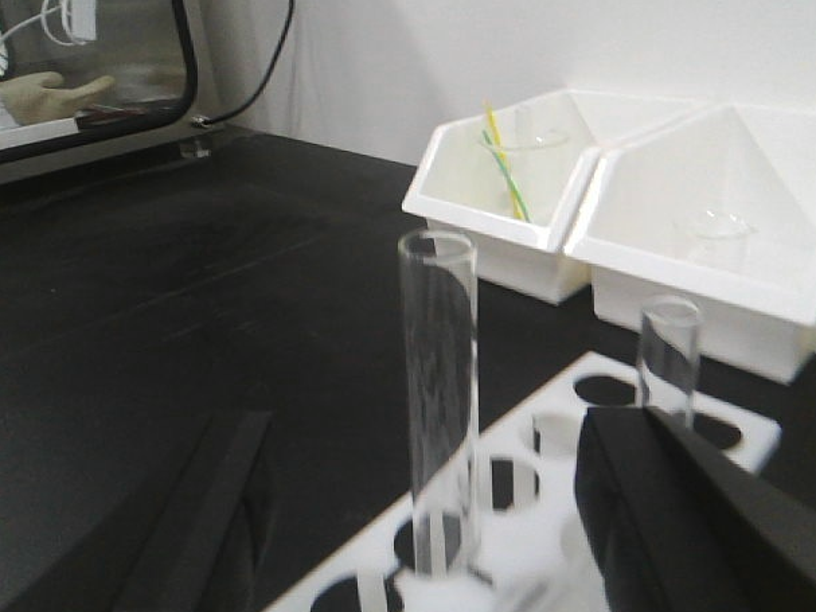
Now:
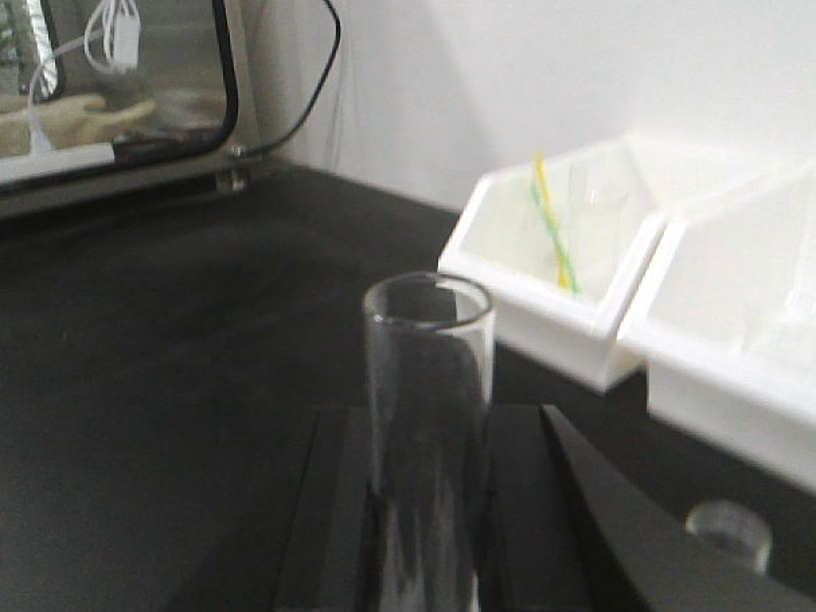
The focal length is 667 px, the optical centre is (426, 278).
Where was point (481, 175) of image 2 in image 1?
[437, 126]
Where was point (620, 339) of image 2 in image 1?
[566, 256]
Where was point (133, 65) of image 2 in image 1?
[92, 39]
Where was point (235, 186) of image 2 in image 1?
[200, 153]
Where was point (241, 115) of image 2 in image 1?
[200, 85]
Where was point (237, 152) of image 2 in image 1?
[199, 121]
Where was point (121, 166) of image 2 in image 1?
[86, 138]
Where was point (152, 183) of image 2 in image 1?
[118, 155]
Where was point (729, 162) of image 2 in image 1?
[659, 101]
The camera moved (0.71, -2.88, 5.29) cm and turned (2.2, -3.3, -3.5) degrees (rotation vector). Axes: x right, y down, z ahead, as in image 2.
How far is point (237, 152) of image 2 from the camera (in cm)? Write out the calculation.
Same point in image 1: (199, 121)
Lens distortion: small
Without the rotation = (199, 121) rotated by (-2.2, 3.3, 3.5) degrees = (252, 138)
Shift in x = 252 - 237 = 15 px
Pixels from centre = 252 - 426 = -174 px
Depth = (focal length * move right - pixels from centre * move ahead) / shift = (667 * 0.71 - (-174) * 5.29) / 15 = (473.57 - (-920.46)) / 15 = 1394.03 / 15 = 92.9 cm
